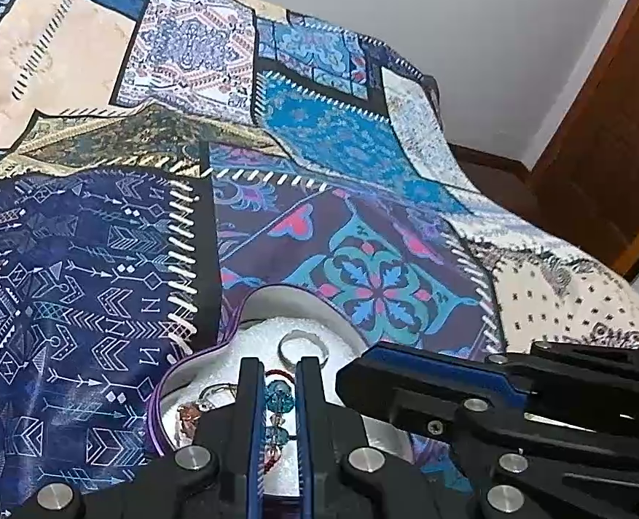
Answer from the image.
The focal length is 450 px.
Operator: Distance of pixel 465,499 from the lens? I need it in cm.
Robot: 7.1 cm from the camera.
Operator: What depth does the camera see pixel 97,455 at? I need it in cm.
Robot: It's 14.2 cm away.
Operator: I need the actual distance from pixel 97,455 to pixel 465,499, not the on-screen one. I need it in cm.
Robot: That's roughly 13.5 cm.
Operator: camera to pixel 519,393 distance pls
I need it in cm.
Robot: About 13.2 cm.
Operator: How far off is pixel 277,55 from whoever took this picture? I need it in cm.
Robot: Around 60.7 cm.
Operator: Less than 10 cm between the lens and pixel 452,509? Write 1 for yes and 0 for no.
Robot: 1
